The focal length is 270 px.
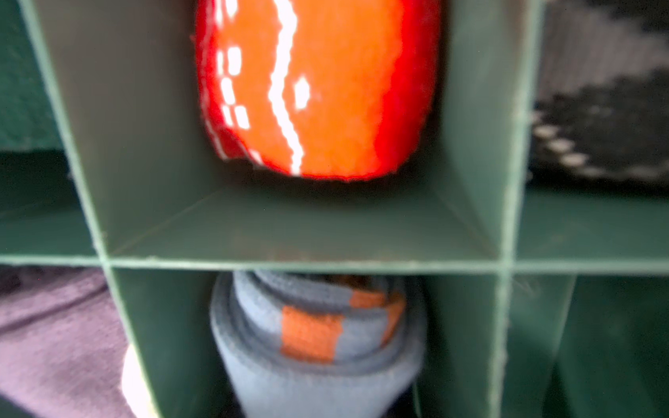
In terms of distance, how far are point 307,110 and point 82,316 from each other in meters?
0.070

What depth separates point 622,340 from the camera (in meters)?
0.085

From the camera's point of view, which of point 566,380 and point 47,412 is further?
point 566,380

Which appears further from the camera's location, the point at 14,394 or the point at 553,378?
the point at 553,378

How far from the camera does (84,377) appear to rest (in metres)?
0.065

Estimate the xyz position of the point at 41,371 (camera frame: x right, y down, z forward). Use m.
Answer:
(-0.073, 0.038, 0.061)

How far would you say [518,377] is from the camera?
11.8cm

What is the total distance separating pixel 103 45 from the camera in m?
0.038

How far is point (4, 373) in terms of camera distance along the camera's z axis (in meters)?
0.058

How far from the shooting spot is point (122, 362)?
0.066m

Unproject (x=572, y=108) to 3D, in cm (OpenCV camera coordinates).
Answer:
(3.8, -1.5, 4.6)

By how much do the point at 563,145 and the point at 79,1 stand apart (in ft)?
0.257

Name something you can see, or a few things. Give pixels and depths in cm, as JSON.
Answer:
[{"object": "black-and-grey knit", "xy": [618, 105], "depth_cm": 4.3}, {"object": "socks", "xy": [314, 352], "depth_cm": 5.0}]

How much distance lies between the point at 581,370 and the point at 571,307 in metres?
0.019

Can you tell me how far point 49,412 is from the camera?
2.64 inches

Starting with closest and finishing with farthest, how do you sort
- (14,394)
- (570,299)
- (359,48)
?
(359,48)
(14,394)
(570,299)

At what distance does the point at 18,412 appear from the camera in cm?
6.5

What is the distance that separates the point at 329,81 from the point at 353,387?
5.0cm
